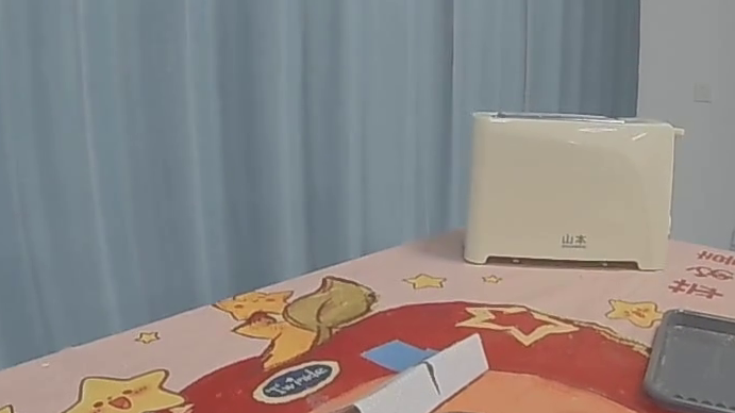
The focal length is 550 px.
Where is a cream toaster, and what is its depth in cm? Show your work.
Location: (563, 186)
Opposite edges: (470, 187), (671, 194)
Size in pixels = √((671 - 470)² + (194 - 187)²) = 201 px
True size ≈ 21.8 cm
Depth = focal length × true size / size in pixels = 550 × 21.8 / 201 = 59.7 cm
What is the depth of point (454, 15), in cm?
142.2
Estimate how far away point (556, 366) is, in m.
0.38
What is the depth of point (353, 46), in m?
1.17
